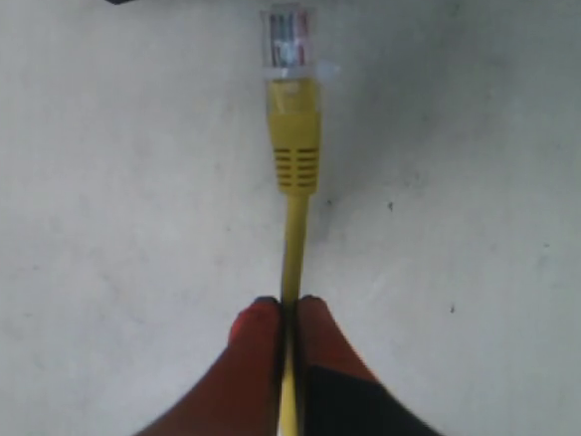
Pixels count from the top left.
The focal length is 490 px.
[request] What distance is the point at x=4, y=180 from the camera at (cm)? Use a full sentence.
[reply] Seen from the camera, the point at x=4, y=180 lies at a depth of 16.2cm.
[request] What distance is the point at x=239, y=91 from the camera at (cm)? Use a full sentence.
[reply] Seen from the camera, the point at x=239, y=91 lies at a depth of 15.1cm.
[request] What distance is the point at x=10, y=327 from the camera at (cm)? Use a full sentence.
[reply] Seen from the camera, the point at x=10, y=327 lies at a depth of 16.8cm.
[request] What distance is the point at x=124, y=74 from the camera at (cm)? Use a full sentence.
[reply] Seen from the camera, the point at x=124, y=74 lies at a depth of 15.4cm.
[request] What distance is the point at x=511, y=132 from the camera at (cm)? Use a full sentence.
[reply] Seen from the camera, the point at x=511, y=132 lies at a depth of 14.5cm.
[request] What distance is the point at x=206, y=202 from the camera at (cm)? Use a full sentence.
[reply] Seen from the camera, the point at x=206, y=202 lies at a depth of 15.6cm.
